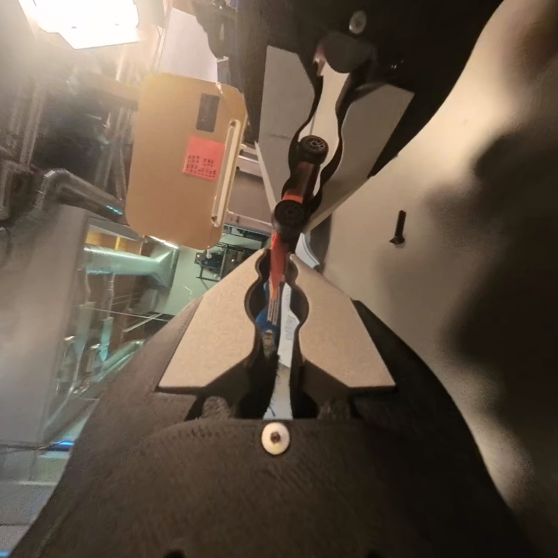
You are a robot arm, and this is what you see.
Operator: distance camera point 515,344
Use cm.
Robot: approx. 8.6 cm
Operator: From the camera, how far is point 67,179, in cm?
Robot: approx. 239.8 cm
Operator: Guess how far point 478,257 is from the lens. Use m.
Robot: approx. 0.106 m
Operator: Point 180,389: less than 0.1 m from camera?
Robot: yep
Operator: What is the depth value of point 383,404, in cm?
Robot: approx. 6.1 cm
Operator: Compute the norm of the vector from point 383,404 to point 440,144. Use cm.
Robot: approx. 15.8 cm
